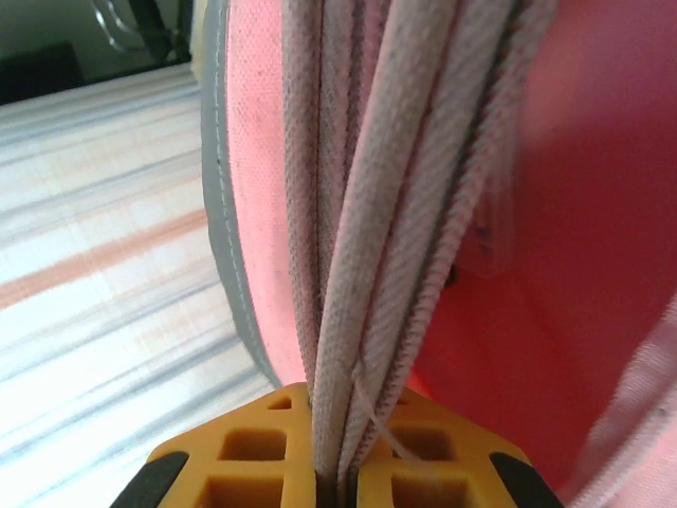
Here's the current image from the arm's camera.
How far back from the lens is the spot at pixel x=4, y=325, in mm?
~627 mm.
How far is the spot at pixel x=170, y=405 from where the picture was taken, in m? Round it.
~0.70 m.
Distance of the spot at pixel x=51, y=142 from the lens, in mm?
~671 mm.
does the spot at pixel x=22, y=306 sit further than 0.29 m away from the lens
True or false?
True.
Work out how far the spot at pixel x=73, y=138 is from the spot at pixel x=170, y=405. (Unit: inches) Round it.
~19 in.
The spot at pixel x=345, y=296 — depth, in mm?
~51 mm.
